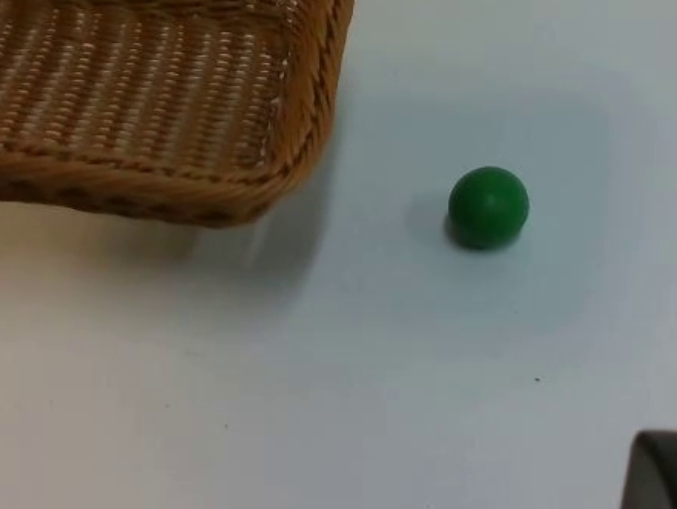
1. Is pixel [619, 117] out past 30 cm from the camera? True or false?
True
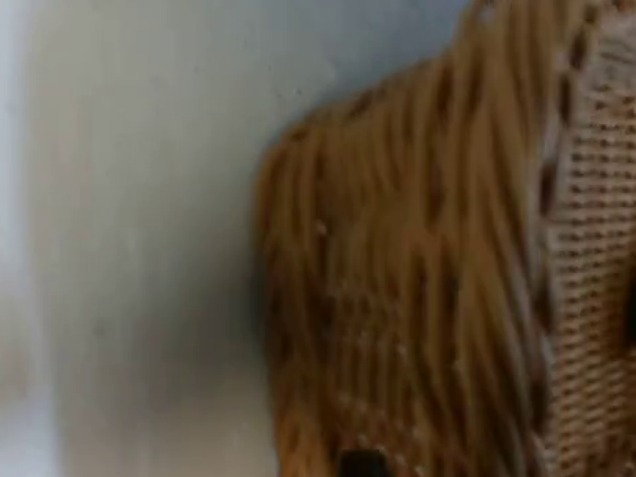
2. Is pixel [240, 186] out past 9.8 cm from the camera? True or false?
True
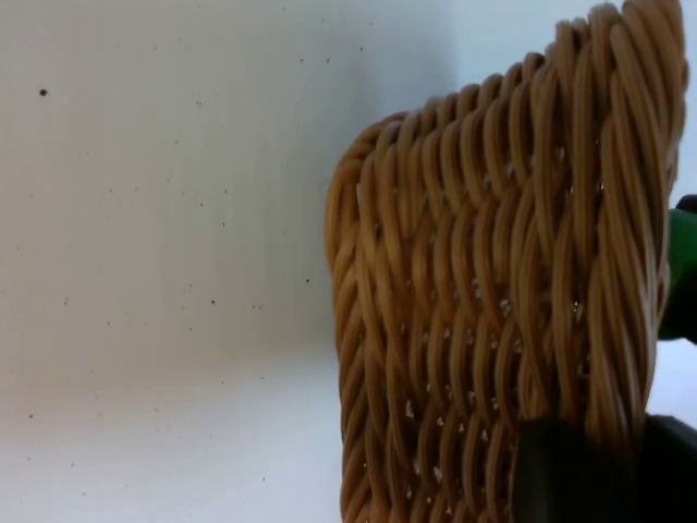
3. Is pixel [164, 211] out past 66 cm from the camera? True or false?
False
